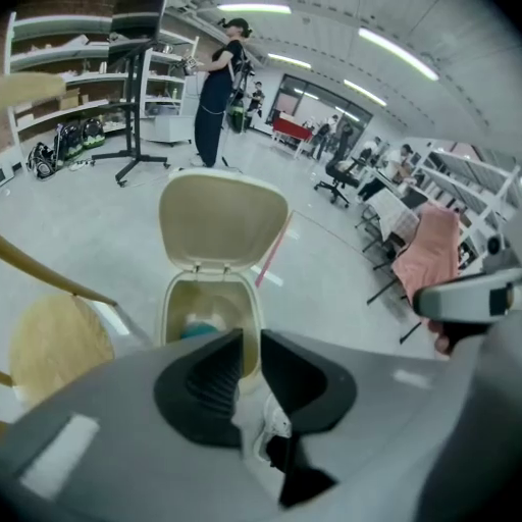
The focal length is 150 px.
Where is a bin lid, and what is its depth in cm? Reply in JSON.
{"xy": [218, 218], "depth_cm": 21.1}
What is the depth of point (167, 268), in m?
0.727
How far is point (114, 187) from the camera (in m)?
0.959
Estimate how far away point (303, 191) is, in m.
2.017
